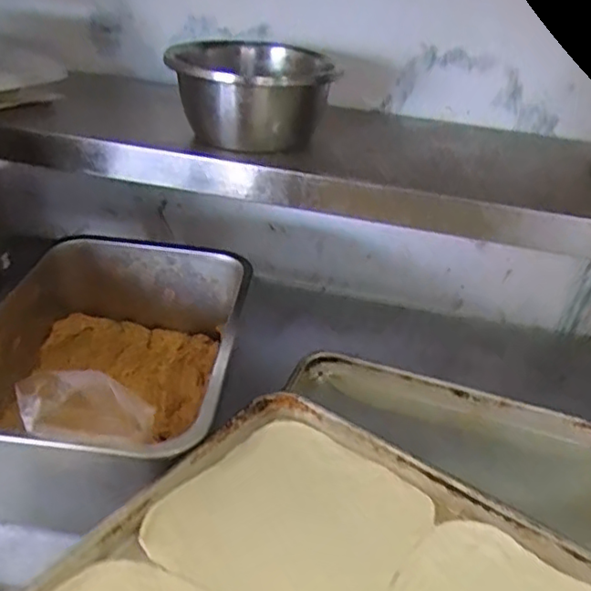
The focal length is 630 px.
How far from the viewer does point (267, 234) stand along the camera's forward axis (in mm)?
1029

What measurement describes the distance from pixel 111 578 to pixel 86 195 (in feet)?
2.385

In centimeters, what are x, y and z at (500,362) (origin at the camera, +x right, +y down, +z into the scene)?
(31.0, 10.1, 95.3)

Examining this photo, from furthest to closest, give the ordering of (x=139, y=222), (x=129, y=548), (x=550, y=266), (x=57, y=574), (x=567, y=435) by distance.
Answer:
(x=139, y=222) > (x=550, y=266) > (x=567, y=435) > (x=129, y=548) > (x=57, y=574)

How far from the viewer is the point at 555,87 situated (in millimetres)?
851

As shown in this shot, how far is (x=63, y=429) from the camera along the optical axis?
495mm

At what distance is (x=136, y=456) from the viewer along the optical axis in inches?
20.15

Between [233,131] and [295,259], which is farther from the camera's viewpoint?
[295,259]

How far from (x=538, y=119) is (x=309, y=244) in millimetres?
386

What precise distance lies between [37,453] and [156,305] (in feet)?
1.101

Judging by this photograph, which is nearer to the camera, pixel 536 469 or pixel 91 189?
pixel 536 469

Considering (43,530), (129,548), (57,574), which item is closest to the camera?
(57,574)

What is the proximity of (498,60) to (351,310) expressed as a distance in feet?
1.306

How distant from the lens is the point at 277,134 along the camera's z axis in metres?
0.713

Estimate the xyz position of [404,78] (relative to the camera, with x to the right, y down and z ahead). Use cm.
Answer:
(15.3, -30.5, 88.7)

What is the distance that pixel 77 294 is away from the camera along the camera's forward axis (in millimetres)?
804

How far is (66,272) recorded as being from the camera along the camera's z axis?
78.7 centimetres

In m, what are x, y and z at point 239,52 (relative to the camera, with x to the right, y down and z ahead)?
(-0.069, -0.297, 0.771)

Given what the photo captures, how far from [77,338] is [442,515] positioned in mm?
490

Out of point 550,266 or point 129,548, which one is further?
point 550,266

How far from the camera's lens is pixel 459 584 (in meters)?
0.497

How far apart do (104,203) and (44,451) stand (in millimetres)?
638

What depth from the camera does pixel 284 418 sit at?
24.58 inches
